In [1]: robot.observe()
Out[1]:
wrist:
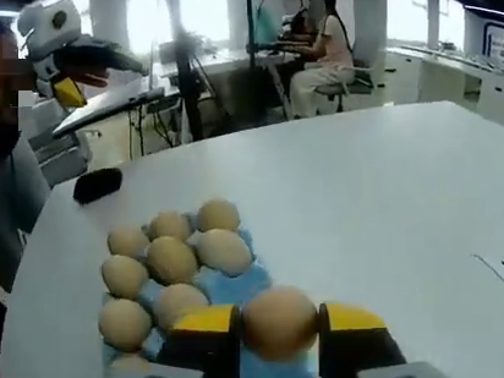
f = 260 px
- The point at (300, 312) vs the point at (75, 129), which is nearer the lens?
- the point at (300, 312)
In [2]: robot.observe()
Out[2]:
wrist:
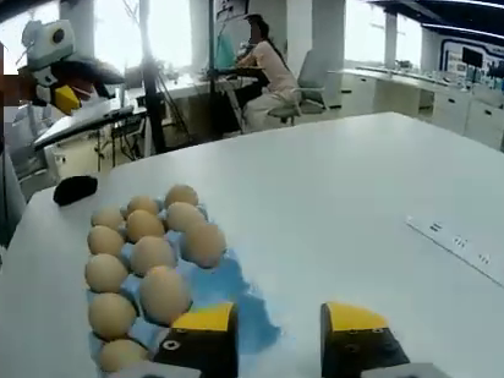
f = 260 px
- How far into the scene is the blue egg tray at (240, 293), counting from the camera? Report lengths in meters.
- approximately 0.199m
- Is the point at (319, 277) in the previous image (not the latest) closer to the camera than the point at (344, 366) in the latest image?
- nope
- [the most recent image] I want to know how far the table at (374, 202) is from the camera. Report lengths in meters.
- approximately 0.342m
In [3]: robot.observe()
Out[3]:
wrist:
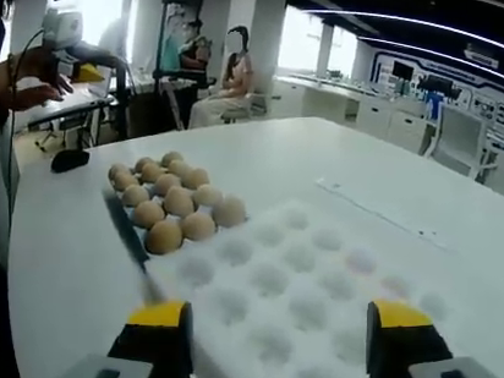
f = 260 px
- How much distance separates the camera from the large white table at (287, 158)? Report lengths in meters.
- approximately 0.634m
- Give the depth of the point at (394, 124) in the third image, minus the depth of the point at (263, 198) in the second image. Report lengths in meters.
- 1.895m
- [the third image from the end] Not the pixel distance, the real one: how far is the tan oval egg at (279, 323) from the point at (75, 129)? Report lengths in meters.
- approximately 0.546m
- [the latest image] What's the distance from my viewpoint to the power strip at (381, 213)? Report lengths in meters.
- approximately 0.435m
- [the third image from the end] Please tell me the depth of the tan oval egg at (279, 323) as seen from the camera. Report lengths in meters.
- approximately 0.098m
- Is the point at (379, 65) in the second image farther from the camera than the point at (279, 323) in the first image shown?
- yep
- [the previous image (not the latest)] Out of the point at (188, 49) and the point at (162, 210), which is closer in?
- the point at (162, 210)
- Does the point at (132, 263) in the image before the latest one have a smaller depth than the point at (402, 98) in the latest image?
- yep
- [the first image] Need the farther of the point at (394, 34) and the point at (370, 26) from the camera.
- the point at (394, 34)
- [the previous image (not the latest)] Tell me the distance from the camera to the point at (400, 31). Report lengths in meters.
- approximately 4.766m
